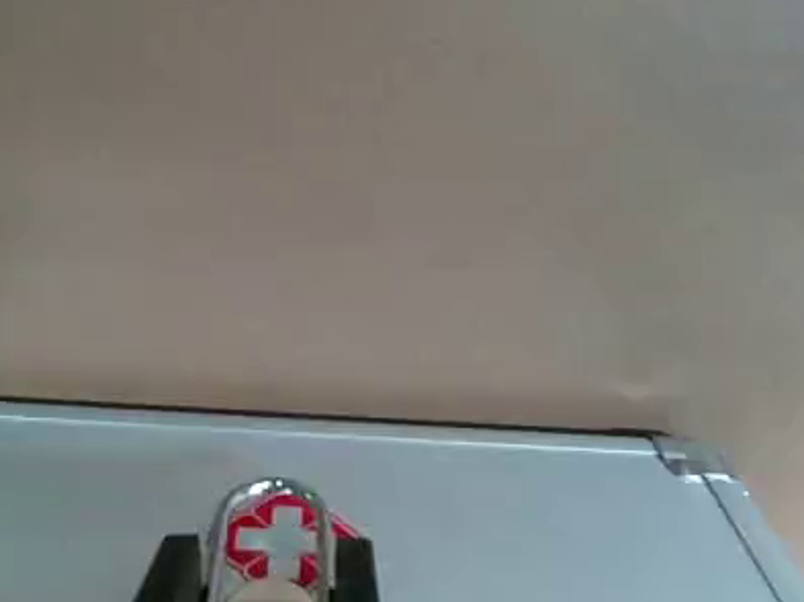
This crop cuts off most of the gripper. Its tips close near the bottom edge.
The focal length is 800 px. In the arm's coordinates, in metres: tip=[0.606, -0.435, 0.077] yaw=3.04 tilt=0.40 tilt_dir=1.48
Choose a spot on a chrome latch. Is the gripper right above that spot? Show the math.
Chrome latch: at (273, 527)
Going straight down, the gripper lands at: (270, 580)
Gap right in the image ~ -0.001 m
Gap up in the image ~ -0.010 m (measured in the arm's xy plane; from this camera angle, the point appears above the landing spot)
Image right, in the arm's axes = (cos(yaw), sin(yaw)) = (cos(3.04), sin(3.04)) = (-0.995, 0.101)
Image up, in the arm's axes = (-sin(yaw), cos(yaw)) = (-0.101, -0.995)
Move = gap right * image right + gap up * image up = -0.001 * (-0.995, 0.101) + (-0.010) * (-0.101, -0.995) = (0.002, 0.010) m
Goal = tip + move = (0.606, -0.435) + (0.002, 0.010) = (0.608, -0.425) m
Distance to move = sqrt(0.002**2 + 0.010**2) = 0.010 m
Lined up (within 0.02 m)? 0.010 < 0.02, so yes
